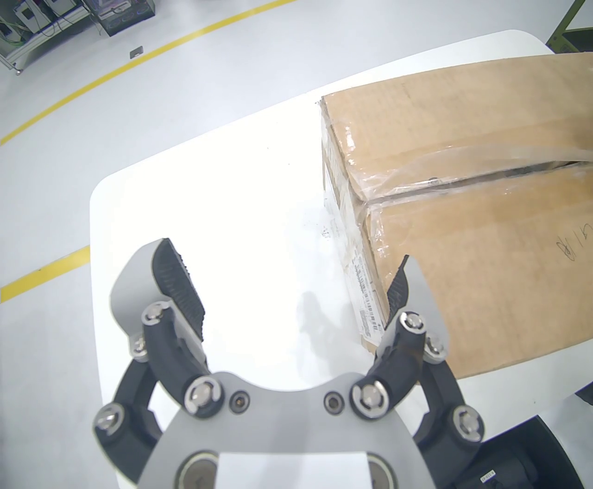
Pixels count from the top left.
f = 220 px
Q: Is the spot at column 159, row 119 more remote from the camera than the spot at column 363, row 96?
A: Yep
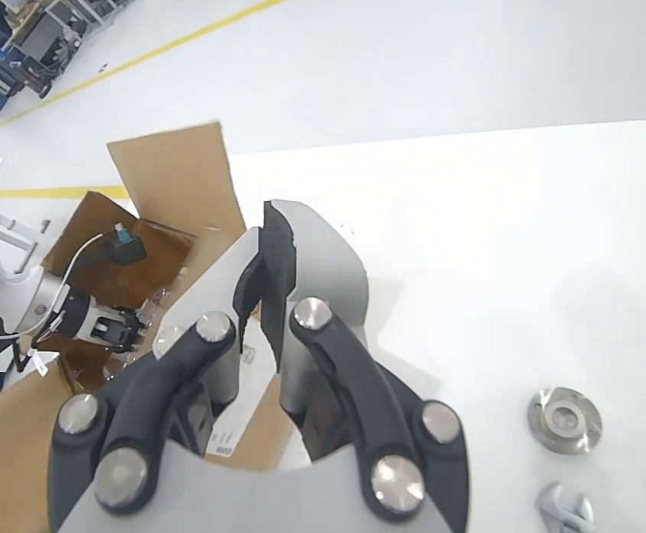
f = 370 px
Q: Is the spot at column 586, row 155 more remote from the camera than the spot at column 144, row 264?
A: Nope
